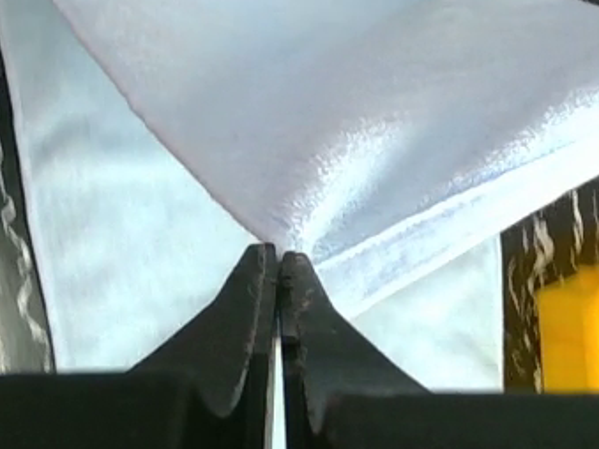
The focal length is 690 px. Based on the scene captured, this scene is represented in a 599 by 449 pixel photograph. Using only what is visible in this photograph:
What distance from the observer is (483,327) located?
523 millimetres

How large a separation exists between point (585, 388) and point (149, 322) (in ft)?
1.169

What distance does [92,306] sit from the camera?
33.8cm

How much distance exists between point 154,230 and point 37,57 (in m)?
0.102

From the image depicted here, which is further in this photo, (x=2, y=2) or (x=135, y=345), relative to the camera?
(x=135, y=345)

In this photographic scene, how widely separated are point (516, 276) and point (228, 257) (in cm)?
27.0

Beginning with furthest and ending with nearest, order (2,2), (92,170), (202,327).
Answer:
(92,170), (2,2), (202,327)

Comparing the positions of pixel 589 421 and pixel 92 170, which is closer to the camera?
pixel 589 421

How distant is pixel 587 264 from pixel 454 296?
181mm

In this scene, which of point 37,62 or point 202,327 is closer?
point 202,327

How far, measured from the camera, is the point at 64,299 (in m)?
0.330

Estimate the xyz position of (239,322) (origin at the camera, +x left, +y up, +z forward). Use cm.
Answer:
(0.9, -1.4, 9.8)

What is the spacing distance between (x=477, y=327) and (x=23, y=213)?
1.113 ft

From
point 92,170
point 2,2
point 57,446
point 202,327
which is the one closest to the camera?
point 57,446

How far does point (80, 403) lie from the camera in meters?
0.034

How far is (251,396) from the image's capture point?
7.3cm

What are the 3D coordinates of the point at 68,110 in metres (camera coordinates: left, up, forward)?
(0.111, 0.055, 0.324)

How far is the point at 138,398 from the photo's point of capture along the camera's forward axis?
3.5 centimetres

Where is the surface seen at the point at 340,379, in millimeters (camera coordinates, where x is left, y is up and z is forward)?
(-5, -17, 80)

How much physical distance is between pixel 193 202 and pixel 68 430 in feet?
1.105

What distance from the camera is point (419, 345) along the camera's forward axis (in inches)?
18.94

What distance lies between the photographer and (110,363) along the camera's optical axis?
345mm

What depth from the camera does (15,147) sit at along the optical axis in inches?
12.27
